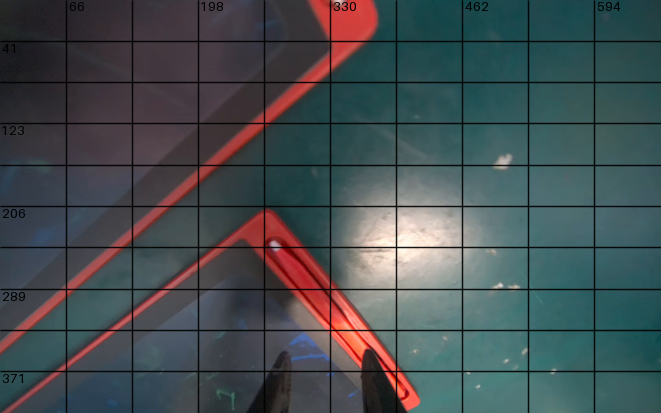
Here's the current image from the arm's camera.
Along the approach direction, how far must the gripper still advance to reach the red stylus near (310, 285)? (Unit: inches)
I'd say 0.7 inches.

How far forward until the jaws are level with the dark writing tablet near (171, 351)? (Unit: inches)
Looks like 0.5 inches.

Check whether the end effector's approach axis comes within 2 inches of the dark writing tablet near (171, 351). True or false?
false

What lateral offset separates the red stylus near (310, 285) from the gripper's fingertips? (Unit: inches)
About 0.3 inches left.

